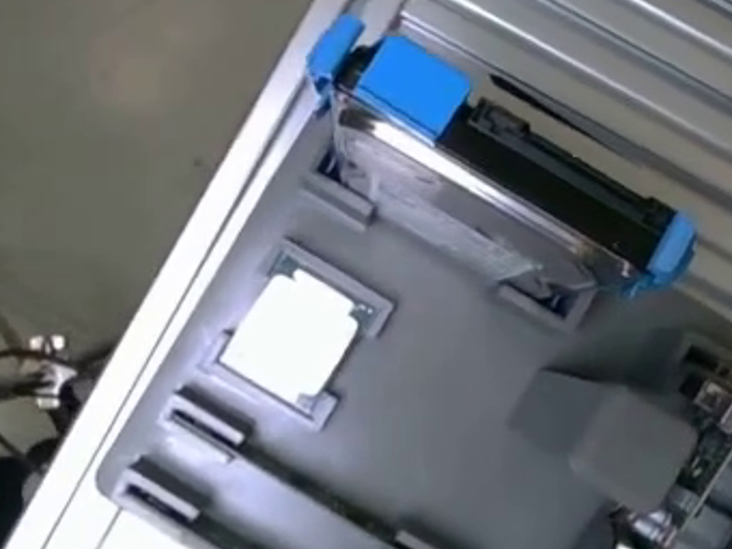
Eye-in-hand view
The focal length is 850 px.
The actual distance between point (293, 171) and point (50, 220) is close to 973 millimeters.
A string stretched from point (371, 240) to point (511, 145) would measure 151 millimeters.
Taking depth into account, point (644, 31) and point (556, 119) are 58 millimeters apart.
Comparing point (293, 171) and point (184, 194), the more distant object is point (184, 194).
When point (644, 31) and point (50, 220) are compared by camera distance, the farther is point (50, 220).
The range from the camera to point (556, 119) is 387 millimeters.
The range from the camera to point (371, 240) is 374 millimeters.
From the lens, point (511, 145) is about 228 millimeters away.
